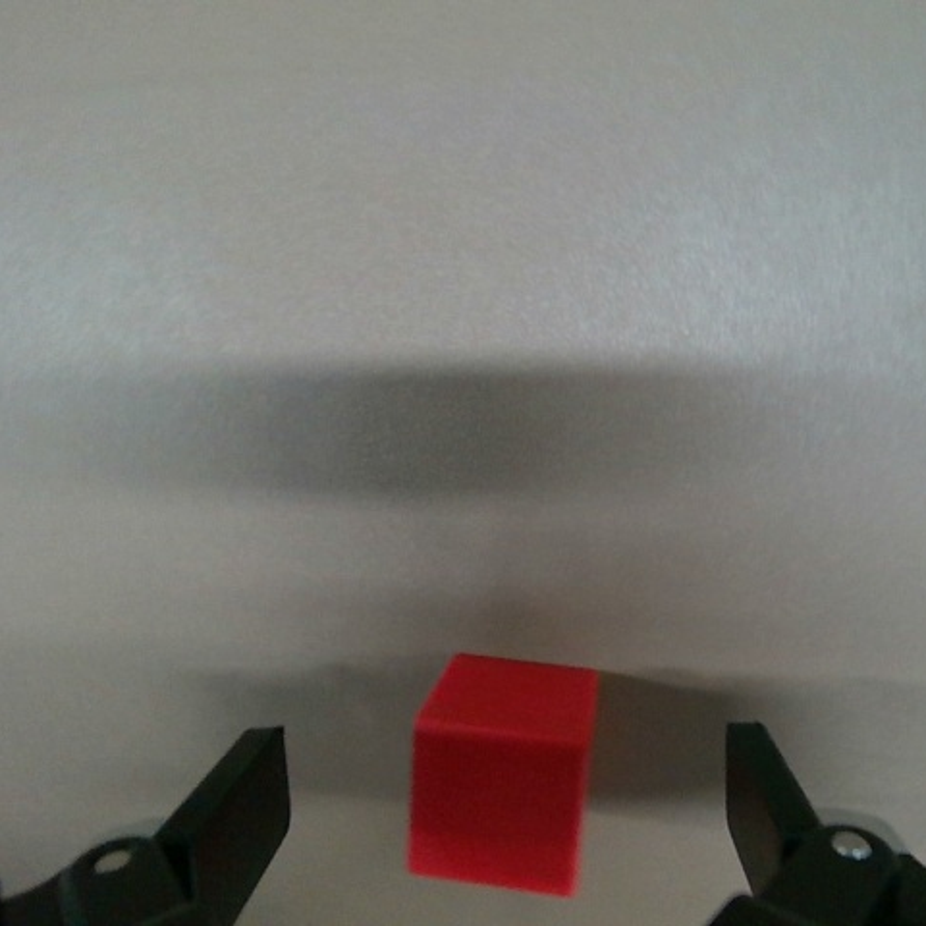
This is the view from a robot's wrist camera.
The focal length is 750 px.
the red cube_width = 3.4 cm.
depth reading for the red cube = 14.2 cm.
